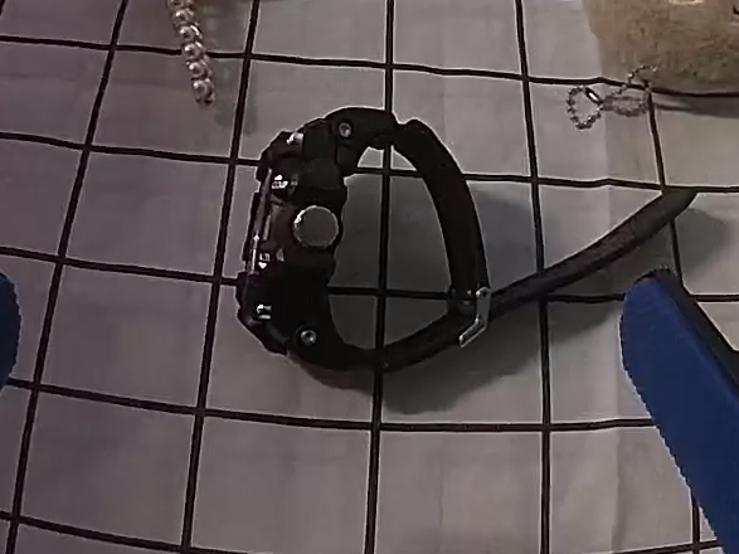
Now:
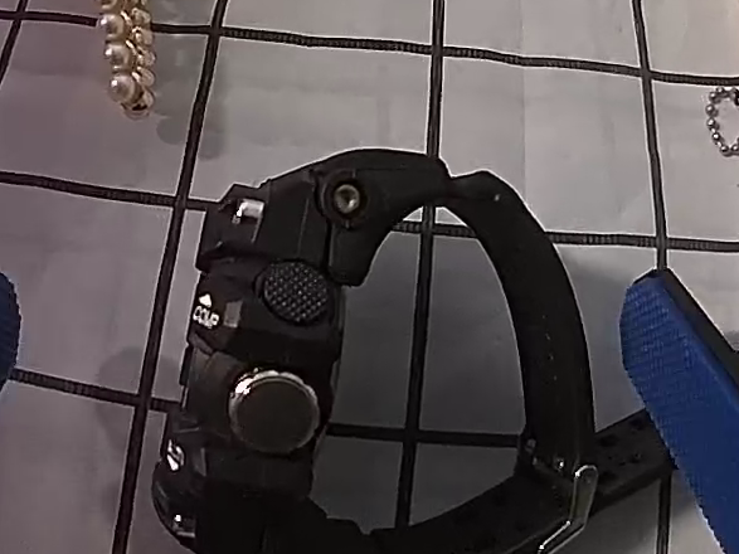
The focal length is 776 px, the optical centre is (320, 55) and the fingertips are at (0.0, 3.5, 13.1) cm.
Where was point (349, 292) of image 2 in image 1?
[341, 212]
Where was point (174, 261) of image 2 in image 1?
[231, 199]
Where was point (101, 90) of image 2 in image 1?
[179, 92]
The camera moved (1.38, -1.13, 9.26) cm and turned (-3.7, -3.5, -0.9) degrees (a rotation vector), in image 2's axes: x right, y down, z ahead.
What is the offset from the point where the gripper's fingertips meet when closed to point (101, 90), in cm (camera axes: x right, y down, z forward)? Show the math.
In image 1: (179, 92)
Lens distortion: small
With the camera's turn undone = (179, 92) rotated by (3.7, 3.5, 0.9) degrees = (227, 40)
Disparity in x = 227 - 101 = 126 px
Pixels from centre = 227 - 320 = -93 px
Depth = (focal length * move right - pixels from centre * move ahead) / disparity = (776 * 1.38 - (-93) * 9.26) / 126 = (1070.88 - (-861.18)) / 126 = 1932.06 / 126 = 15.3 cm
Right of the camera ≈ -4.5 cm
Down from the camera ≈ 0.7 cm
Offset = (right, down, depth) - fingertips = (-4.5, 0.7, 15.3) - (0.0, 3.5, 13.1) = (-4.5, -2.8, 2.2) cm
Is that point where the fingertips would close? no
